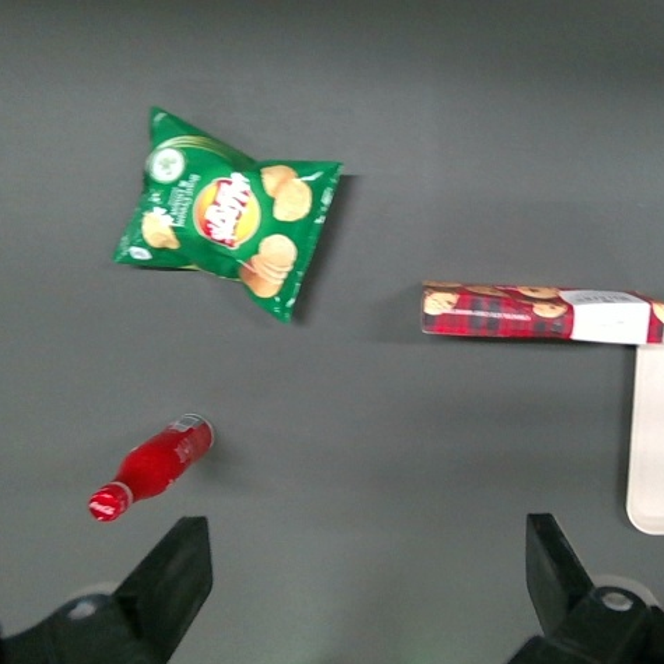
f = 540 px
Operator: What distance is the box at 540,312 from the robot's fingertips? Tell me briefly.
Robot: The gap between the jaw tips and the box at 540,312 is about 38.4 centimeters.
